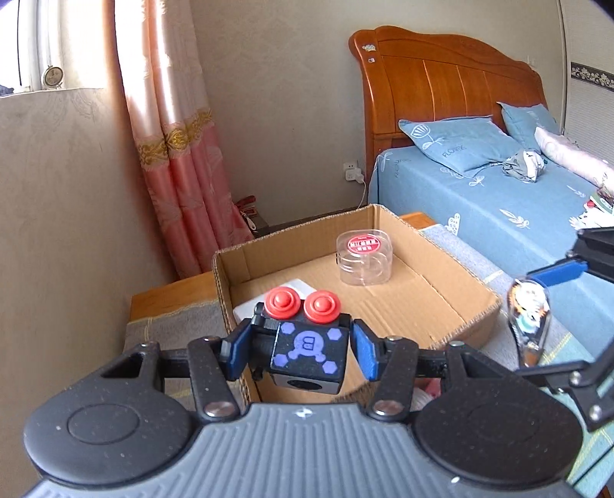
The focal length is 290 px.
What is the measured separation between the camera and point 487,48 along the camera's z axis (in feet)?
3.761

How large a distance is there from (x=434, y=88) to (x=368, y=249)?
4.281 feet

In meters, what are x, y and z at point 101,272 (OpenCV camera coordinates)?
(-0.294, 0.023, 0.342)

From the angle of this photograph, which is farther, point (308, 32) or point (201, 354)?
point (308, 32)

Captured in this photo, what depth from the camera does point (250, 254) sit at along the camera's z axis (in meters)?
0.383

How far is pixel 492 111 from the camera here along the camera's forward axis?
127.6 centimetres

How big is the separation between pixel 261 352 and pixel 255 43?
1.305m

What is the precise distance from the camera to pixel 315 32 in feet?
3.316

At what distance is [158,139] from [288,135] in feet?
2.798

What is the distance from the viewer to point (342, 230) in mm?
420

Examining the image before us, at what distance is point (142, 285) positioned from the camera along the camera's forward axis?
49.8cm

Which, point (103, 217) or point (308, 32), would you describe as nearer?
point (103, 217)

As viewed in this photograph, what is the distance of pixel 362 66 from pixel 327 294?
1.307 meters

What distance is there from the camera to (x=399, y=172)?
111.3 cm

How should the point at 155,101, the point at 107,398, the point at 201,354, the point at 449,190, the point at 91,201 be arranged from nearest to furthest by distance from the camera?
the point at 107,398 < the point at 201,354 < the point at 91,201 < the point at 155,101 < the point at 449,190

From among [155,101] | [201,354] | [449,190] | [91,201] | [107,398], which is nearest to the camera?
[107,398]

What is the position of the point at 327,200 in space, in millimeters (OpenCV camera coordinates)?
(132, -308, 1525)

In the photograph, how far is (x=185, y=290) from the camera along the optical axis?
0.416 m

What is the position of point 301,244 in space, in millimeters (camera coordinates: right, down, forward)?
(-2, -17, 406)

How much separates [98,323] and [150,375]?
31.7cm

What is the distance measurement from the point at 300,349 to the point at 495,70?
6.728 feet

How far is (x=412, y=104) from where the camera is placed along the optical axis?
1.166m

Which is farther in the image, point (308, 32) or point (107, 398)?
point (308, 32)
